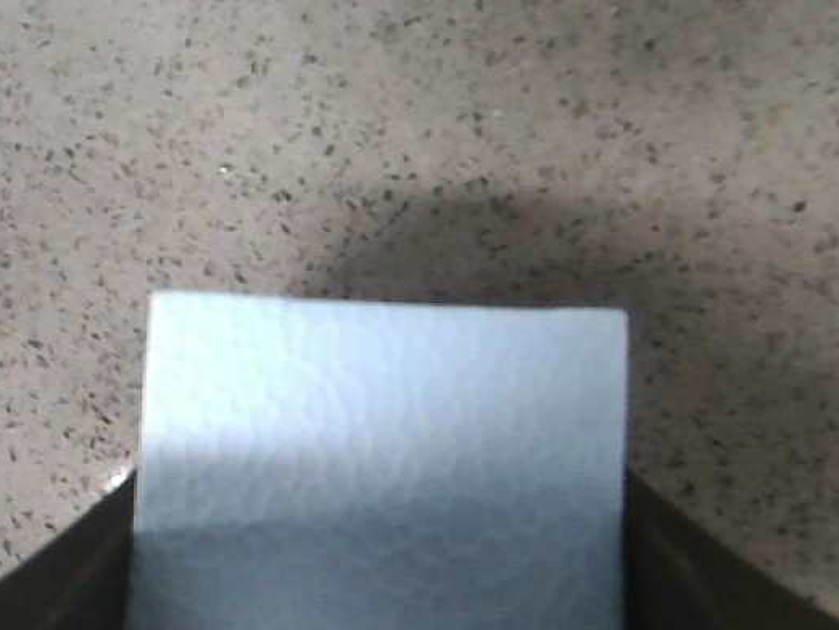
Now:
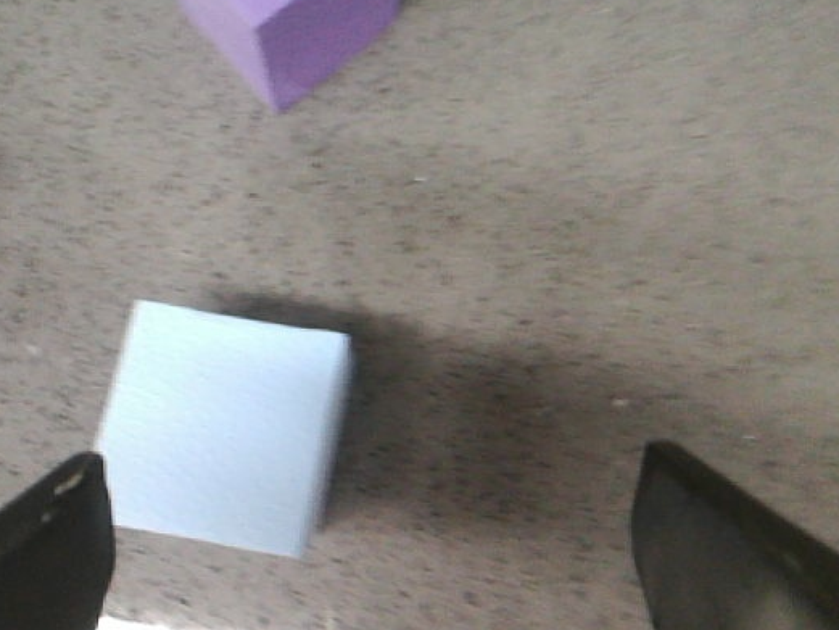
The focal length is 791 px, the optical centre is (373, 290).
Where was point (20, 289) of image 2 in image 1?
[0, 256]
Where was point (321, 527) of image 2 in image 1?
hidden
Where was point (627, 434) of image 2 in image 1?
out of view
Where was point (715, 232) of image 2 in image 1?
out of view
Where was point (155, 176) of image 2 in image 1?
[158, 51]
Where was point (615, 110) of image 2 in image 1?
out of view
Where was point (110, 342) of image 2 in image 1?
[142, 319]
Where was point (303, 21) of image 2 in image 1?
out of view
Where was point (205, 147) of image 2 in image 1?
out of view
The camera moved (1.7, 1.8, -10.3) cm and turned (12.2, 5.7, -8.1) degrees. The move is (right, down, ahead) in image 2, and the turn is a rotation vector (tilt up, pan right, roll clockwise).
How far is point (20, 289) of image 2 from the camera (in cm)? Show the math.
Match in image 1: (0, 256)
Lens distortion: small
With the camera's turn undone = (0, 256) rotated by (-12.2, -5.7, 8.1) degrees = (-107, 366)
Shift in x = -107 - 20 = -127 px
Pixels from centre = -107 - 373 = -480 px
Depth = (focal length * move right - pixels from centre * move ahead) / shift = (791 * 1.7 - (-480) * (-10.3)) / (-127) = (1344.7 - 4944) / (-127) = -3599.3 / (-127) = 28.3 cm
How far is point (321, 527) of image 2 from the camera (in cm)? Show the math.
Match in image 1: hidden, so can't triangulate
Estimated depth ≈ 26.4 cm
